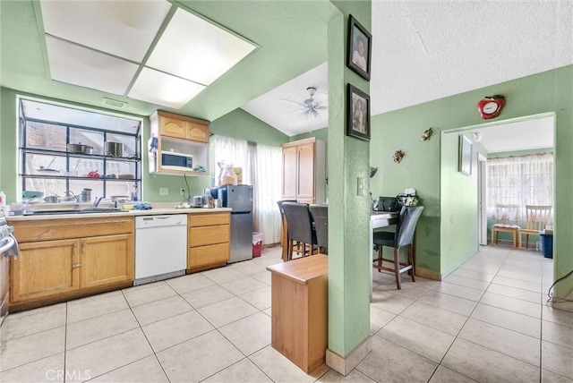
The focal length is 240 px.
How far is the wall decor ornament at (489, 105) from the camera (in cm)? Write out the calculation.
Edges: (476, 105), (505, 105)
Real size ≈ 32.5 cm
Size in the image = 505 - 476 = 29 px
Distance from the camera = focal length * real size / size in the image = 240 * 32.5 / 29 = 269.0 cm
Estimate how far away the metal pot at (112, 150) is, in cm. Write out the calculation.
Edges: (104, 149), (123, 149)
Real size ≈ 25.9 cm
Size in the image = 123 - 104 = 19 px
Distance from the camera = focal length * real size / size in the image = 240 * 25.9 / 19 = 327.2 cm
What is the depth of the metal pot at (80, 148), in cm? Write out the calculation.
Edges: (67, 147), (92, 149)
Real size ≈ 33.4 cm
Size in the image = sqrt((92 - 67)^2 + (149 - 147)^2) = 25 px
Distance from the camera = focal length * real size / size in the image = 240 * 33.4 / 25 = 320.6 cm
